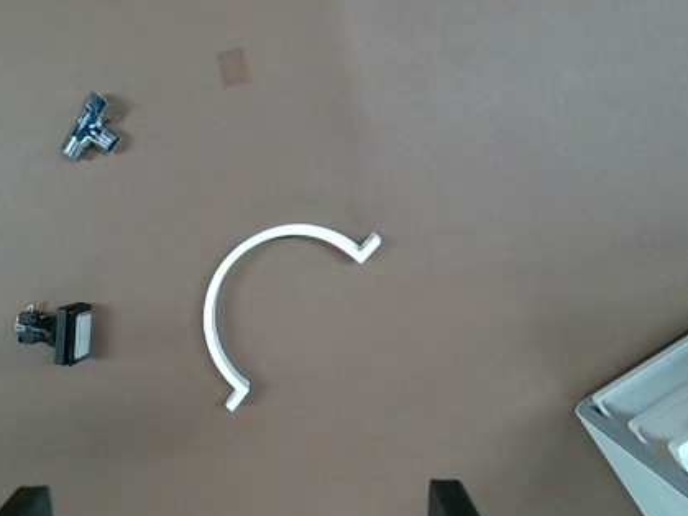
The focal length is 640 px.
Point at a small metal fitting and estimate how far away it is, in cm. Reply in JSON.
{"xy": [91, 129], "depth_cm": 53.8}
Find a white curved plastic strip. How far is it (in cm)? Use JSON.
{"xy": [362, 252], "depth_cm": 54.3}
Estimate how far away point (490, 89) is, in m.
0.545
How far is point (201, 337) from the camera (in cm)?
56.8
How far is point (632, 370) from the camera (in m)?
0.566
